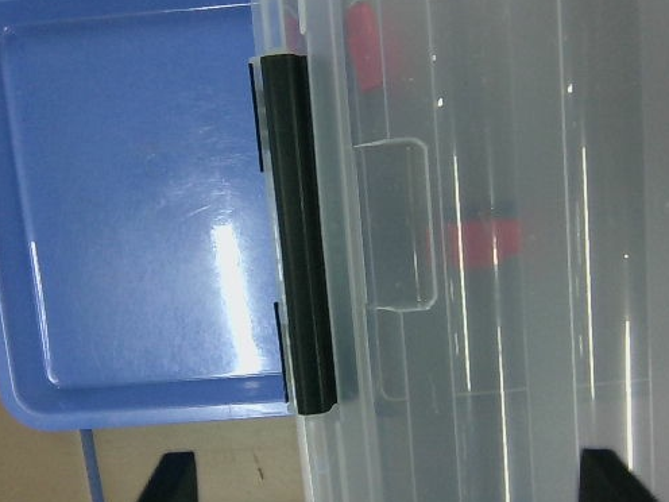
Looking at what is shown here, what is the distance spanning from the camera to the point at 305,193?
30.4 cm

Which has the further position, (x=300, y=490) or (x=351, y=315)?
(x=300, y=490)

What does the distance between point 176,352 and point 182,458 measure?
1.224 feet

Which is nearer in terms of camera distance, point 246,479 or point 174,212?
point 174,212

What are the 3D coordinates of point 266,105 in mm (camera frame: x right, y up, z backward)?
(-33, 70, -301)

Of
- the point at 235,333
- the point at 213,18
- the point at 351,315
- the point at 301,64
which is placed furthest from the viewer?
the point at 235,333

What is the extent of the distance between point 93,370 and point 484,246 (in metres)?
0.344

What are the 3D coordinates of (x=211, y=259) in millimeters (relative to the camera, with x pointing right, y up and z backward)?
(-96, -7, -487)

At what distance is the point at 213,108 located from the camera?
46.9 centimetres

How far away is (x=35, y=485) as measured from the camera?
52.4 centimetres

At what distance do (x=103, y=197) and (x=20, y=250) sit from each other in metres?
0.076

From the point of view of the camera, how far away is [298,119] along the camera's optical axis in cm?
29.9

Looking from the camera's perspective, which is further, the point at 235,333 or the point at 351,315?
the point at 235,333

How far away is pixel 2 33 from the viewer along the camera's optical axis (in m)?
0.465

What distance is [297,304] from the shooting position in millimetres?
309

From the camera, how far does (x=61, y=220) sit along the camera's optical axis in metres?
0.488

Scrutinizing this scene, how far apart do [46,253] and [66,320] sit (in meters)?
0.056

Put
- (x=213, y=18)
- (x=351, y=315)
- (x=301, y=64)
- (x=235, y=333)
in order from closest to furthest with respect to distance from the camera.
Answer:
(x=301, y=64), (x=351, y=315), (x=213, y=18), (x=235, y=333)

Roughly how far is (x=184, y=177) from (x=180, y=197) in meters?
0.016

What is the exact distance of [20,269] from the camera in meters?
0.488

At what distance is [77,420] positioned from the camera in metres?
0.484

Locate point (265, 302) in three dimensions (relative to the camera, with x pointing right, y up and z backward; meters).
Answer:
(-0.054, -0.040, -0.490)

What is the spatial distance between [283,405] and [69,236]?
8.34 inches
